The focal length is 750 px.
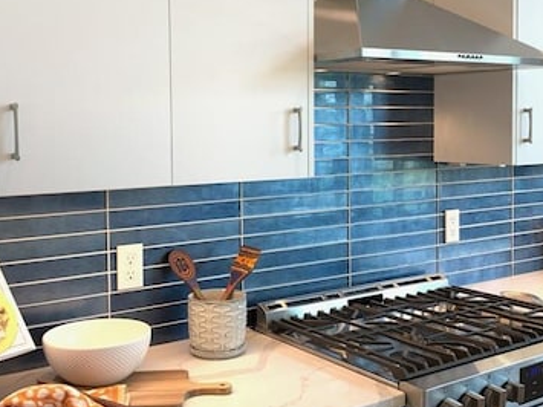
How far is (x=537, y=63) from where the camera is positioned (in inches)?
84.3

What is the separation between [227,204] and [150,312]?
37 cm

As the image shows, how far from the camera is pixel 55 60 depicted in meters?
1.53

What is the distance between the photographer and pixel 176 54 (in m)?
1.69

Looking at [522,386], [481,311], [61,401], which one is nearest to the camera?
[61,401]

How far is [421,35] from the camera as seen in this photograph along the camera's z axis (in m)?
1.95

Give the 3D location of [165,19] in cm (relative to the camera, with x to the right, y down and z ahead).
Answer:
(-24, -41, 167)

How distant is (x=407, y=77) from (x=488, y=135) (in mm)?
341

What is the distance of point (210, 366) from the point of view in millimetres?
1892

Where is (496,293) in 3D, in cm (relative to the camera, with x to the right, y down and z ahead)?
(79, 31, 262)

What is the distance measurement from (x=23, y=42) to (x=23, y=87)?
0.09 meters

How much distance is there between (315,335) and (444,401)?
44 centimetres

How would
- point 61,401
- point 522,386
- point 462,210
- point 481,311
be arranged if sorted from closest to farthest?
point 61,401, point 522,386, point 481,311, point 462,210

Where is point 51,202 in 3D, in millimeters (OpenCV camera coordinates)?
(-549, -3, 1880)

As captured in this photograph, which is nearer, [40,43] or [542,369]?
[40,43]

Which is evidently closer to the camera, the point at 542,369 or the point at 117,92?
the point at 117,92

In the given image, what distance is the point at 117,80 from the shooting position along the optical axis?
1614 mm

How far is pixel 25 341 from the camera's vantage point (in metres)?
1.62

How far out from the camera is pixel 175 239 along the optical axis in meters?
2.10

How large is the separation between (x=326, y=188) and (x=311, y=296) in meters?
0.34

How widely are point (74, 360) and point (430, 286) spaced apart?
1311 mm

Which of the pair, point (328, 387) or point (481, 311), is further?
point (481, 311)

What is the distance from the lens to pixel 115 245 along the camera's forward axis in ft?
6.54
